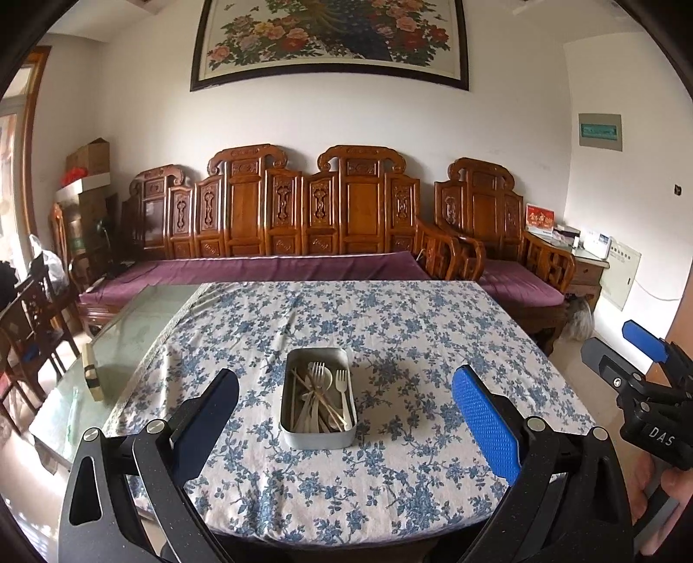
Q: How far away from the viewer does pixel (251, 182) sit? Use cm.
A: The camera is 143.0 cm from pixel (251, 182).
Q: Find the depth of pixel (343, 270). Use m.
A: It's roughly 1.334 m from the lens.
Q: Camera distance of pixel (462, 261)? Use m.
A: Somewhere near 1.207 m.
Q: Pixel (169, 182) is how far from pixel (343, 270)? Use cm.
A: Straight line: 132.7 cm.
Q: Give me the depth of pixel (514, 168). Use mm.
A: 1452 mm.
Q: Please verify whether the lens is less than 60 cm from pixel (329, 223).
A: No
